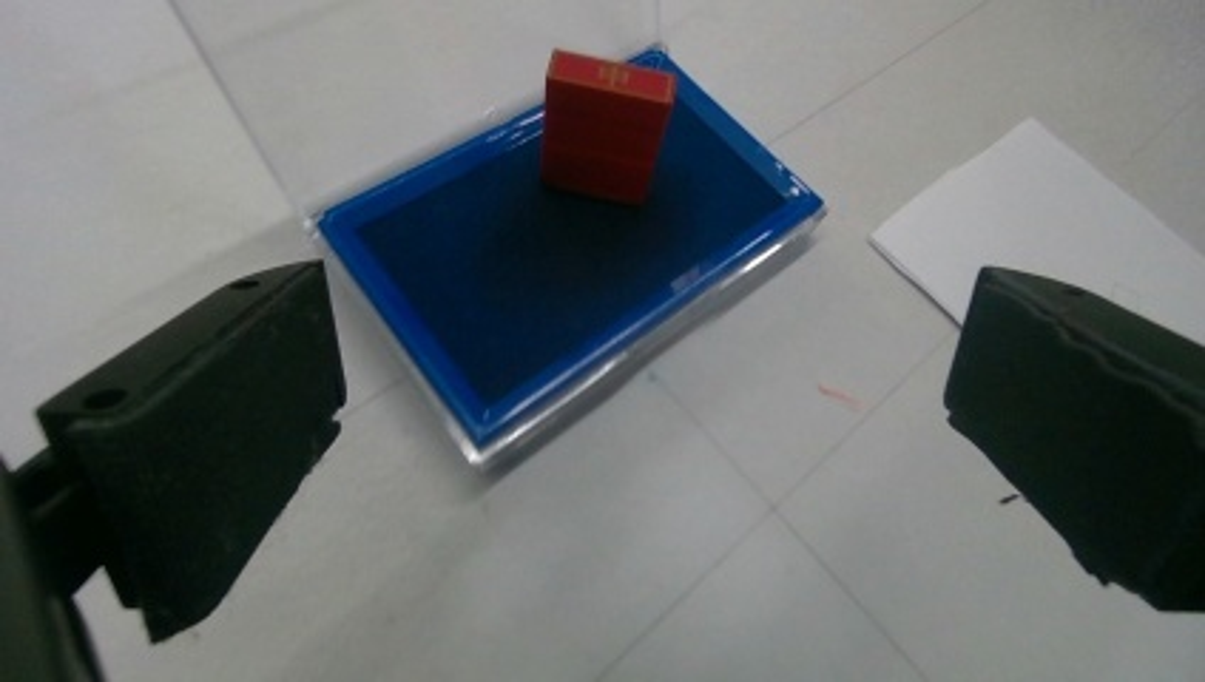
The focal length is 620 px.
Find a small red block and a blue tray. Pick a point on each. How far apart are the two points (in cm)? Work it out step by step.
Small red block: pixel (606, 129), depth ≈ 16.3 cm
Blue tray: pixel (569, 302), depth ≈ 17.3 cm
Difference in the image plane ≈ 4.6 cm
Depth difference = 17.3 − 16.3 = 1.0 cm
Straight-line distance = √(difference in the image plane² + depth difference²) = √(4.6² + 1.0²) = 4.7 cm
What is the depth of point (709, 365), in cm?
18.7
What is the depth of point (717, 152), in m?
0.205
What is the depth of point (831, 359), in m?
0.192
